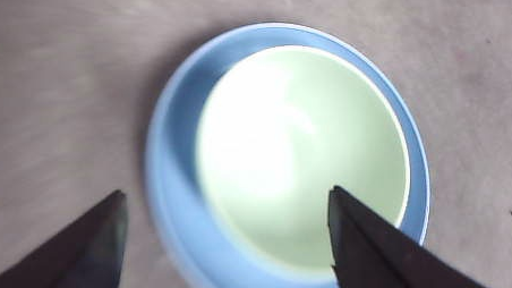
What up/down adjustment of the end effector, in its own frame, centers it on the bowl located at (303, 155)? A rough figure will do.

Down: 4 in.

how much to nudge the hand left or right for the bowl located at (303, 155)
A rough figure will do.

Right: 2 in.

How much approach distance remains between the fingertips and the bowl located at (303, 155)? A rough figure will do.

Around 9 in.

